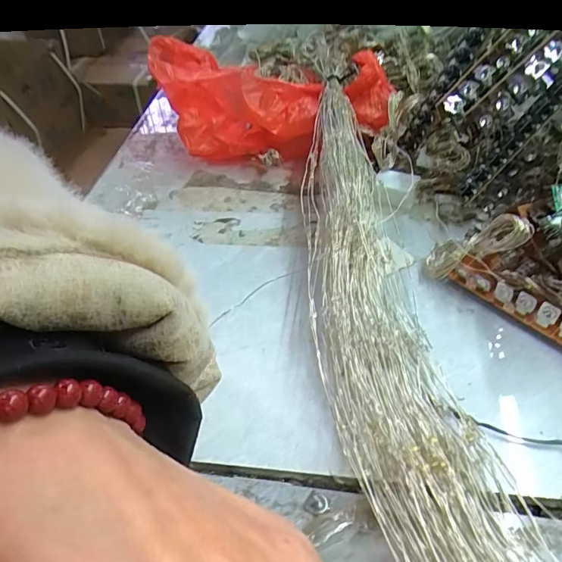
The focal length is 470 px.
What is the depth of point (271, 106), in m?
0.268
